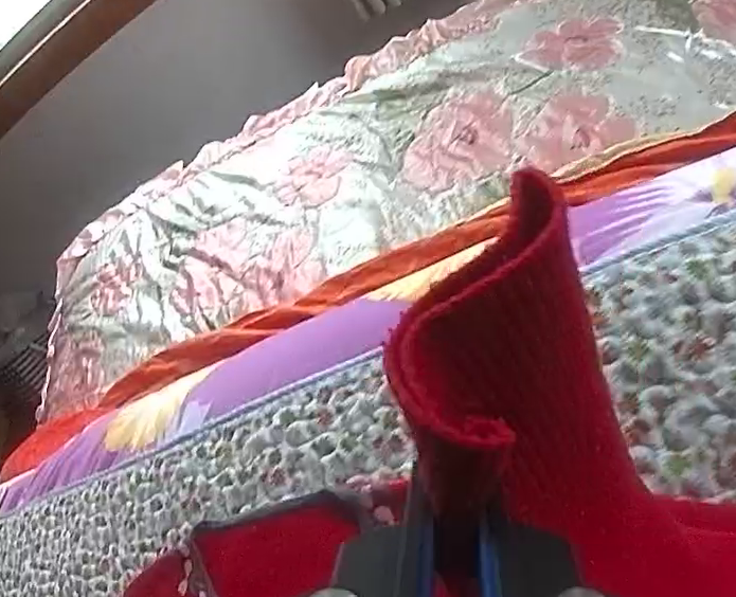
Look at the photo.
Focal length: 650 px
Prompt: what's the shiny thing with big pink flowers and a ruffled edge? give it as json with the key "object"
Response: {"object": "pillow"}

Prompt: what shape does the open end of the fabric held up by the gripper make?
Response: a curved, folded loop

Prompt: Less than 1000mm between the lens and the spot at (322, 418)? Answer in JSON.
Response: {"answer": true}

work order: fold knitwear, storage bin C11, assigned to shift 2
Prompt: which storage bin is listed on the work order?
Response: bin C11

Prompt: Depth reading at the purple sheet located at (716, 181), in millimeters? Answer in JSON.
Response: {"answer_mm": 362}

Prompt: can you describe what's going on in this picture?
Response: a gripper is pinching a piece of red ribbed knit clothing and holding part of it upright. behind it are layers of patterned bedding, including floral, purple and orange fabrics. a plain grey wall shows at the upper left, and the view is tilted.

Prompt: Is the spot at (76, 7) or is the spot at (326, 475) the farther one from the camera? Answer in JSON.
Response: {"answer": "spot at (76, 7)"}

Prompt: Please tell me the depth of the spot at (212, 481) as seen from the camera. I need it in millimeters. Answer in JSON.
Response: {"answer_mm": 503}

